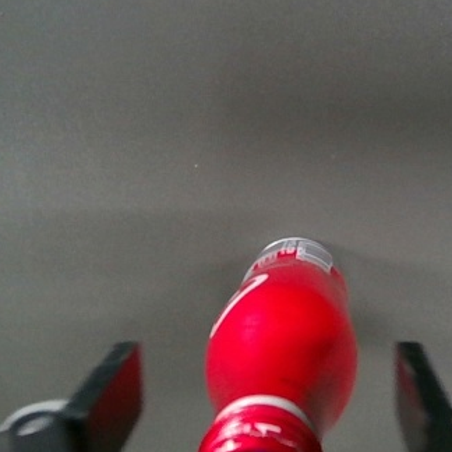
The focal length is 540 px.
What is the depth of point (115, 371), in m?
0.128
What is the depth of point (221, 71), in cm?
28.5
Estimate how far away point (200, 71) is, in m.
0.285
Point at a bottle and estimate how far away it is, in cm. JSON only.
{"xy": [281, 362], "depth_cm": 14.6}
